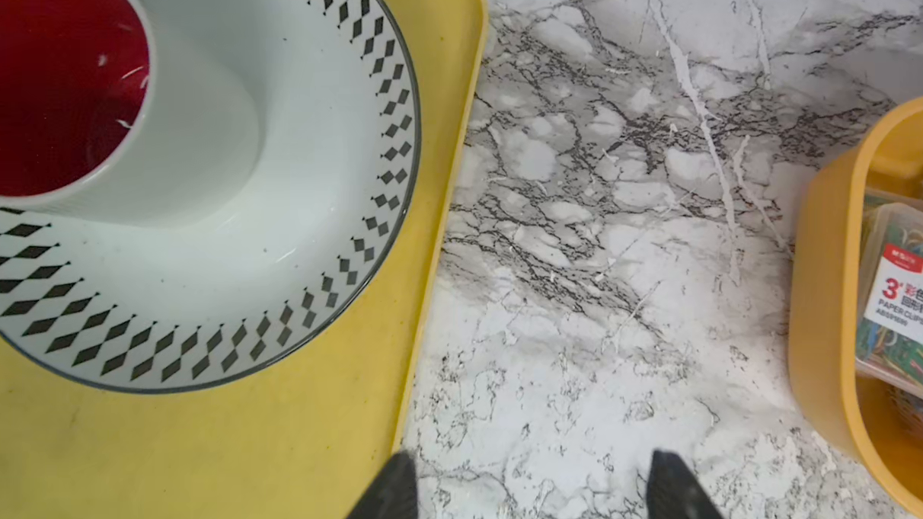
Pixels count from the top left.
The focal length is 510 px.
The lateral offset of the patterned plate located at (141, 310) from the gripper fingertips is 172 mm left.
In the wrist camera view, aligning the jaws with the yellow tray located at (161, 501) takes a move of 165 mm left and 134 mm down.
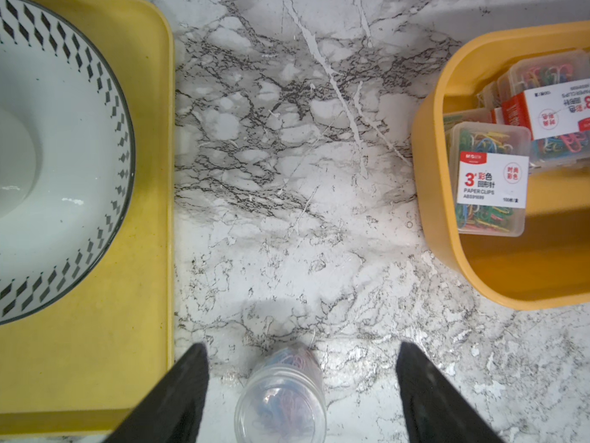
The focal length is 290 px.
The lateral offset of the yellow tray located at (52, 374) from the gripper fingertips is 186 mm left.
